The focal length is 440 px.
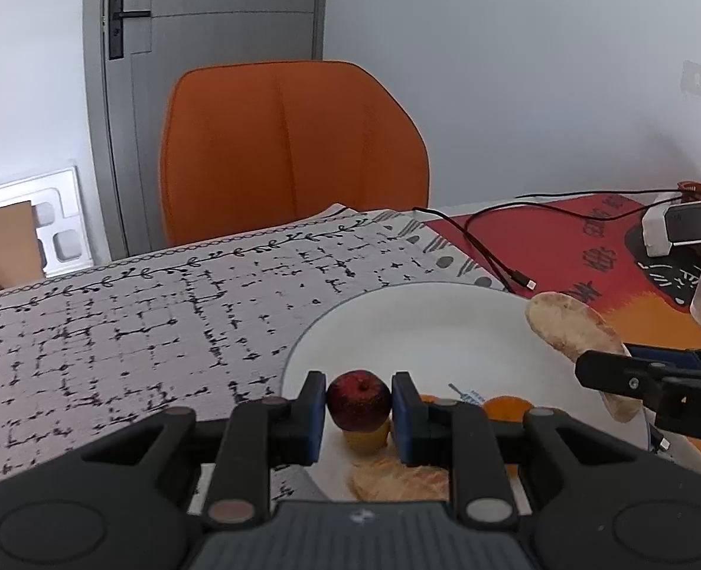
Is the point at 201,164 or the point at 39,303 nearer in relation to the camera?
the point at 39,303

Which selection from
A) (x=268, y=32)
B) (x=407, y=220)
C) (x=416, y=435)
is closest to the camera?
(x=416, y=435)

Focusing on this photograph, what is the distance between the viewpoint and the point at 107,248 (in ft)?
4.899

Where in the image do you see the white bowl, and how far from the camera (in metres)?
[425,321], 0.299 metres

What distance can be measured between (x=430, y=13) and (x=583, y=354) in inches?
44.90

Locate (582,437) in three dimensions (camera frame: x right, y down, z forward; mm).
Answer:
(49, 33, 81)

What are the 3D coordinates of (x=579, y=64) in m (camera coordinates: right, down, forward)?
(0.455, -0.440, 0.712)

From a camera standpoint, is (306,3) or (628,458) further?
(306,3)

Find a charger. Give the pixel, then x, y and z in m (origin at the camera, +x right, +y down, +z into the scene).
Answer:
[673, 230], at (0.414, -0.069, 0.450)

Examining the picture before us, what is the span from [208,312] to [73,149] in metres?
1.371

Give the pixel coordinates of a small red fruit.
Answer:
(358,399)

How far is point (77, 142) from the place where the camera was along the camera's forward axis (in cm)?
126.3

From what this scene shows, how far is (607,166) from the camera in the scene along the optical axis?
2.403 ft

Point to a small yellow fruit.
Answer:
[366,439]

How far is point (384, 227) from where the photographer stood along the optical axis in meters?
0.466

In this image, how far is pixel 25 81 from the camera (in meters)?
1.054

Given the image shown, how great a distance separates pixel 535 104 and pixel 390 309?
0.781 metres

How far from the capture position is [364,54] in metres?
1.340

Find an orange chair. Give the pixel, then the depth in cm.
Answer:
(289,144), 71.6 cm

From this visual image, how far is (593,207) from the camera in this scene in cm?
61.6

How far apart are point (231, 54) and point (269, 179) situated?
1012 millimetres

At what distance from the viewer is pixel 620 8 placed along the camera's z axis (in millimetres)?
581
